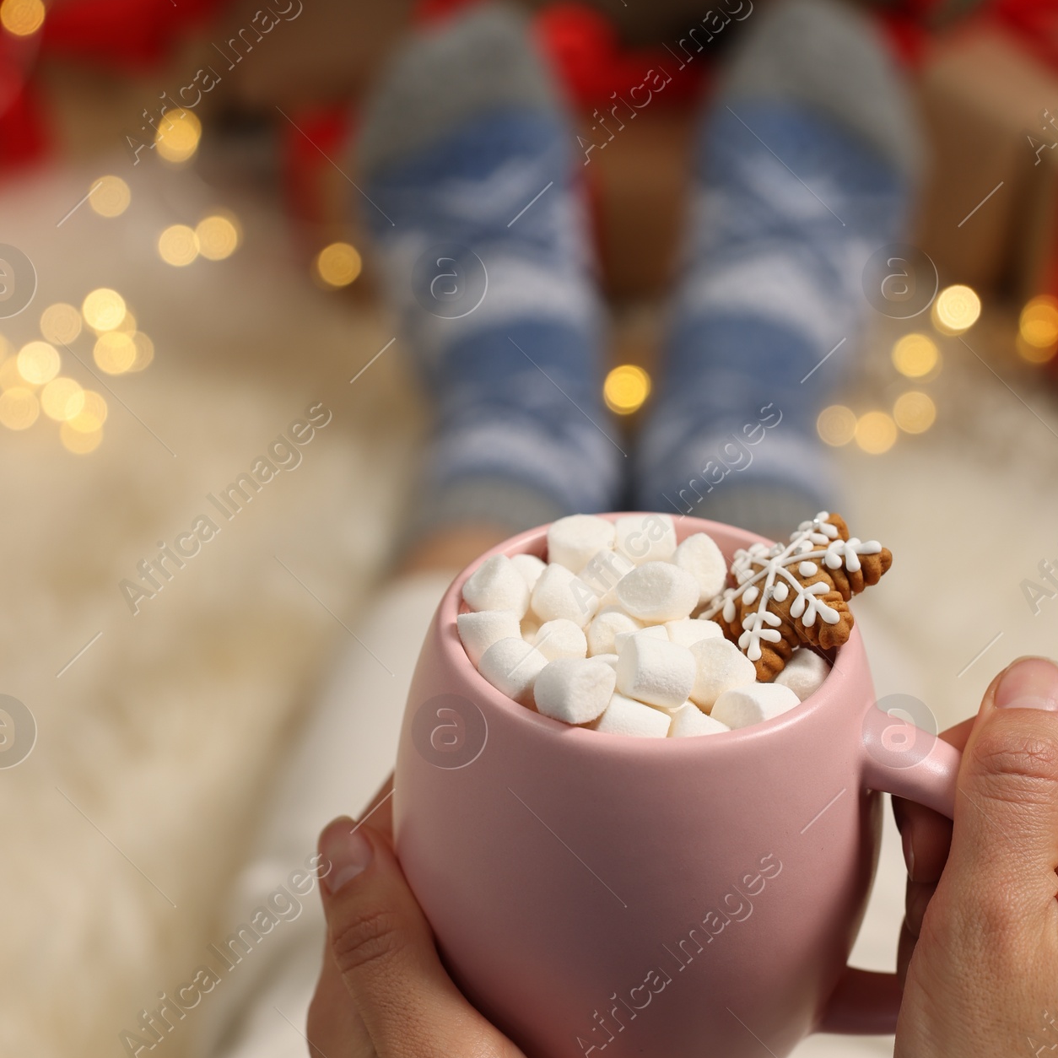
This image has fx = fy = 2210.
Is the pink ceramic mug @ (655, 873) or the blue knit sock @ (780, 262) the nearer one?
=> Closer: the pink ceramic mug
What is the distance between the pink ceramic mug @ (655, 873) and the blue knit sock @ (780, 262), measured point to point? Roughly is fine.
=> About 48 cm.
